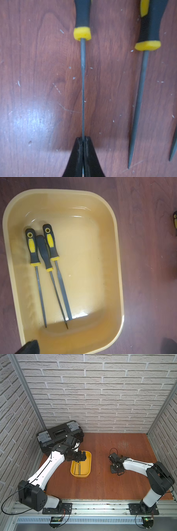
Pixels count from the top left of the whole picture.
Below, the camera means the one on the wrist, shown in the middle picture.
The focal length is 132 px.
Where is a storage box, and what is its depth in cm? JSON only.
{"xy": [91, 270], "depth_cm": 28.1}
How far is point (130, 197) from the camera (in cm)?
30.1
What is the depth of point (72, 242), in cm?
26.6
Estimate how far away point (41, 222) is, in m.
0.25
